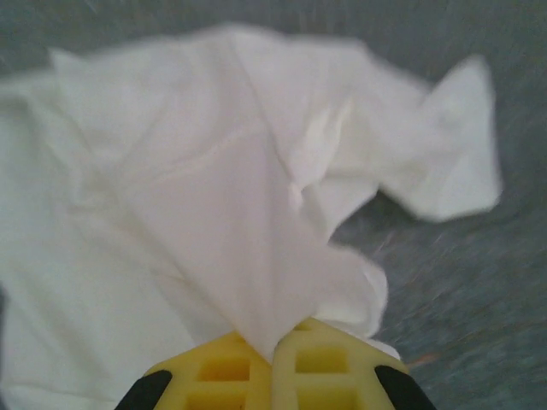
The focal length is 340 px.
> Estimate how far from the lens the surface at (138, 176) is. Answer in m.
About 0.249 m
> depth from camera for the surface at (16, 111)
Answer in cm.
About 24.9 cm
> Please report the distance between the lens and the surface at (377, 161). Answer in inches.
About 11.0 in
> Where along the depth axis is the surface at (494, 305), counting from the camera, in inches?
About 10.7 in
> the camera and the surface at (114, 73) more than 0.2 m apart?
Yes
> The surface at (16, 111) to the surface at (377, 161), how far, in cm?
About 28.2 cm
